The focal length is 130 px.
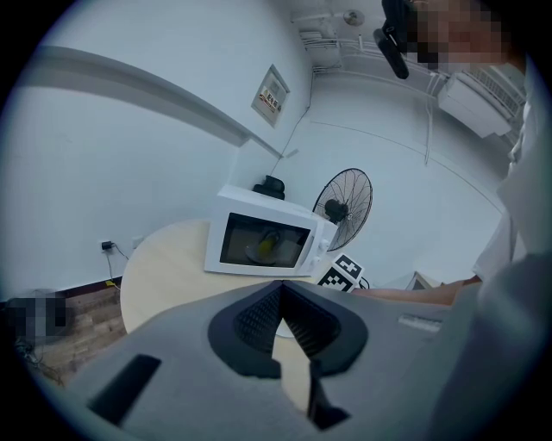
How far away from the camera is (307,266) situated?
0.497 meters

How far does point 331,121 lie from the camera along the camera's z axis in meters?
1.459

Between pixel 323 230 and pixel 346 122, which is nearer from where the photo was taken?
pixel 323 230

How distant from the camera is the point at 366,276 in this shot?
1.427 m

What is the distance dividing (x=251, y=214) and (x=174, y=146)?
940mm

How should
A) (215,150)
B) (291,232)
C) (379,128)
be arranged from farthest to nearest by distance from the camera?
(379,128)
(215,150)
(291,232)

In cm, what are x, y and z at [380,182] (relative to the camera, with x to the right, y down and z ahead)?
(120.4, -43.6, 128.9)

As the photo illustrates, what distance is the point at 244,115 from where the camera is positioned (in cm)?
93.7

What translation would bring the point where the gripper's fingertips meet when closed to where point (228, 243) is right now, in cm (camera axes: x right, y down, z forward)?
(-15.6, 1.8, 25.2)

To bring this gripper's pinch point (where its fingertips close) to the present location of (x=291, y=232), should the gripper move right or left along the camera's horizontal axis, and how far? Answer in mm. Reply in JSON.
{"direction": "right", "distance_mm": 31}

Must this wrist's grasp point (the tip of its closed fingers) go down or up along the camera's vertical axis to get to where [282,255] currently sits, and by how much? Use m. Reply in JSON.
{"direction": "down", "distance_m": 0.075}

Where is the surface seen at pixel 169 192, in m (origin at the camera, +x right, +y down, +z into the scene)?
(-0.860, -0.207, 0.838)

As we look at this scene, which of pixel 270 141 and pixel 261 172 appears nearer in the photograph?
pixel 270 141

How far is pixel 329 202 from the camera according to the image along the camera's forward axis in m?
1.150

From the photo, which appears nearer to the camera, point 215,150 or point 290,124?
point 215,150

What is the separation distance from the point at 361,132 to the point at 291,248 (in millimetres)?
1797

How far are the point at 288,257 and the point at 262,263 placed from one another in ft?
0.315

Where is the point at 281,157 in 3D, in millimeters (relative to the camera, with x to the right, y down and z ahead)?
(35, -870, 1734)

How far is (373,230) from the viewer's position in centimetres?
136.7

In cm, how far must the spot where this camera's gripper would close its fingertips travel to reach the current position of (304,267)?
41.5

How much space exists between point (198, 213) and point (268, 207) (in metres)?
1.072

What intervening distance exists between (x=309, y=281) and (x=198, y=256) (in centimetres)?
45.0

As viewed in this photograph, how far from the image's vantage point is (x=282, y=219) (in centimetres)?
39.0

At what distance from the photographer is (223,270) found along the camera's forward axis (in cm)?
38.3

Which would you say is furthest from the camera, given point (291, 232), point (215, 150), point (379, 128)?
point (379, 128)

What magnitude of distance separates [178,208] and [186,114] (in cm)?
75.3

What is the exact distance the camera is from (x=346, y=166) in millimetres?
1445
